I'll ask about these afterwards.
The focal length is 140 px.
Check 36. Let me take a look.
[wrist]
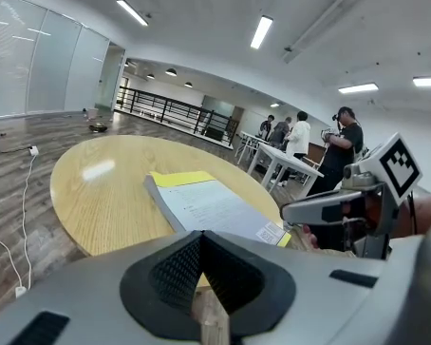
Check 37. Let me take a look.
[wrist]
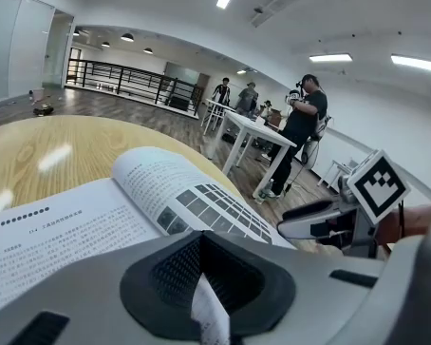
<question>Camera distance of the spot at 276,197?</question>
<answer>around 6 feet</answer>
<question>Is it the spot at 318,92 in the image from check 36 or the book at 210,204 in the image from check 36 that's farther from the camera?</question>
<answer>the spot at 318,92 in the image from check 36</answer>
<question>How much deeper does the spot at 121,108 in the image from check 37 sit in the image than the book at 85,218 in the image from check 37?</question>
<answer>around 9 feet</answer>
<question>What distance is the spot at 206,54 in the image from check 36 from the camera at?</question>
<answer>around 12 feet</answer>
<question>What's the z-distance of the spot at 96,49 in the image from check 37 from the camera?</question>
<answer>around 10 feet</answer>
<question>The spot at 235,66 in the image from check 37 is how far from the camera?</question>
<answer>around 14 feet</answer>
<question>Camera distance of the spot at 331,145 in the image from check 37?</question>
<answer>around 12 feet</answer>
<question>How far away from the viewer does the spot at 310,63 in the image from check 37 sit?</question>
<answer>around 12 feet</answer>
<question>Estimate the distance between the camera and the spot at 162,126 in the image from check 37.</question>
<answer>around 8 feet</answer>
